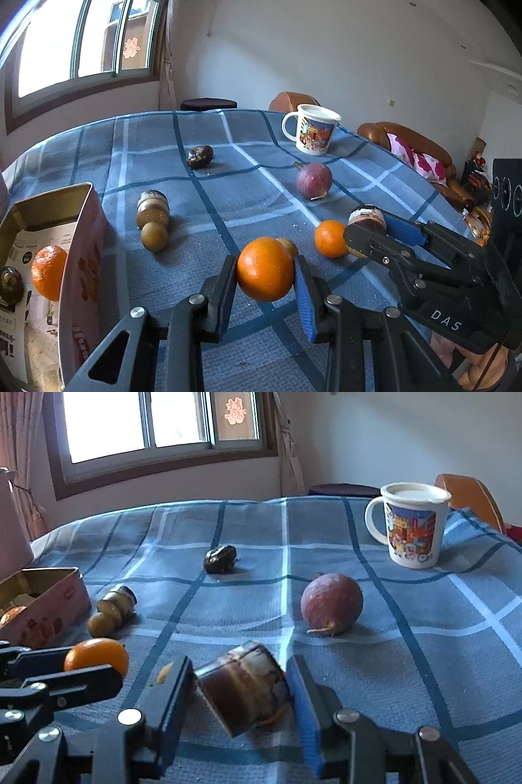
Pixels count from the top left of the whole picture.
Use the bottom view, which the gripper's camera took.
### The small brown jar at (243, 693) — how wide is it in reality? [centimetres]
The small brown jar at (243, 693): about 3.2 cm.

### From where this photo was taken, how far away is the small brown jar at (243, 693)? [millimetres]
Approximately 101 mm.

